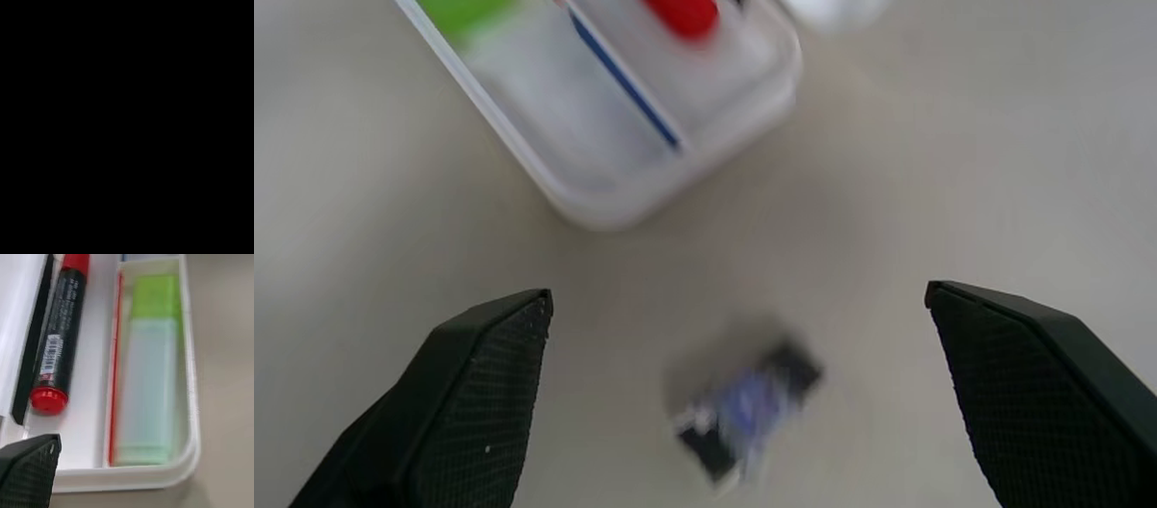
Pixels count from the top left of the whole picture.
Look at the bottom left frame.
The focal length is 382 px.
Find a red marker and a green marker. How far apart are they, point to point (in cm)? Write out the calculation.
Red marker: pixel (54, 327), depth ≈ 20.1 cm
Green marker: pixel (149, 370), depth ≈ 18.7 cm
Difference in the image plane ≈ 5.7 cm
Depth difference = 20.1 - 18.7 = 1.4 cm
Total distance = sqrt(difference in the image plane^2 + depth difference^2) = sqrt(5.7^2 + 1.4^2) = 5.9 cm
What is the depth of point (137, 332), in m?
0.198
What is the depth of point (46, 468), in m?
0.093
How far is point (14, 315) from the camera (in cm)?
20.4
